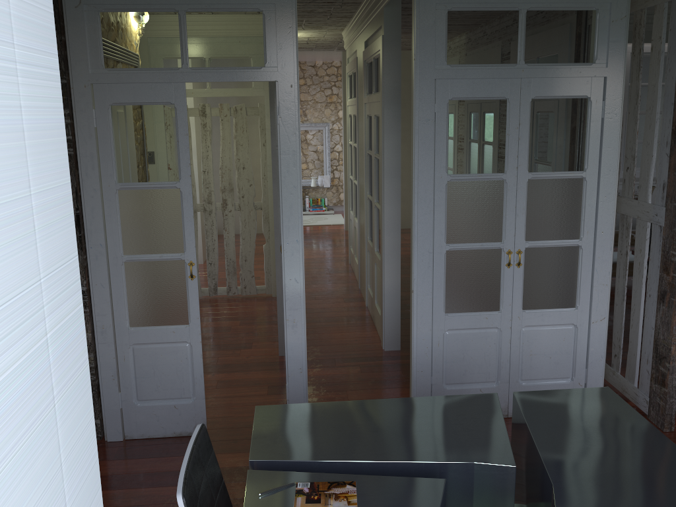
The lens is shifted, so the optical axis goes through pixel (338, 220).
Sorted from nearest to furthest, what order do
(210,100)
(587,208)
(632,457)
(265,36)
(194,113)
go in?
(632,457)
(265,36)
(587,208)
(194,113)
(210,100)

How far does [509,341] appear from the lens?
3.75 m

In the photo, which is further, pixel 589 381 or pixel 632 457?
pixel 589 381

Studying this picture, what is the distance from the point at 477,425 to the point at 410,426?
288 mm

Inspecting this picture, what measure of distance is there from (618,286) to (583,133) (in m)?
1.24

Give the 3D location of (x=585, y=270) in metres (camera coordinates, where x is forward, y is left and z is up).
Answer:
(3.71, -1.57, -0.31)

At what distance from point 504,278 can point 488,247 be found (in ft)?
0.73

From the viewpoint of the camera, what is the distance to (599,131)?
3552mm

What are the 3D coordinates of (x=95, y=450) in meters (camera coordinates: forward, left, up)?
(0.61, 0.25, -0.24)

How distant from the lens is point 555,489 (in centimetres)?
209

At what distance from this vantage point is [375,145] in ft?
17.1

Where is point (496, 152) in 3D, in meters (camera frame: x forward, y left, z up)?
(3.54, -0.96, 0.42)

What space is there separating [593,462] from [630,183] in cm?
229

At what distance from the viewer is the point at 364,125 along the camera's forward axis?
229 inches

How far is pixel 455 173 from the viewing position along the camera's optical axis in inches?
140

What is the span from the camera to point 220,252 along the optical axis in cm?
862

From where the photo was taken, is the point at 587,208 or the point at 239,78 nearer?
the point at 239,78

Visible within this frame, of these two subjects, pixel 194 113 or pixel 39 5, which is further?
pixel 194 113

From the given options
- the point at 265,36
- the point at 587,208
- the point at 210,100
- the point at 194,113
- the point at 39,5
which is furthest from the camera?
the point at 210,100

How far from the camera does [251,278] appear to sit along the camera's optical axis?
6480 millimetres

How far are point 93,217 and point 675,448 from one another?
3104mm

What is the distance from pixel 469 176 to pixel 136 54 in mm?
2057

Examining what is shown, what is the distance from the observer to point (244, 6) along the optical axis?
326 cm
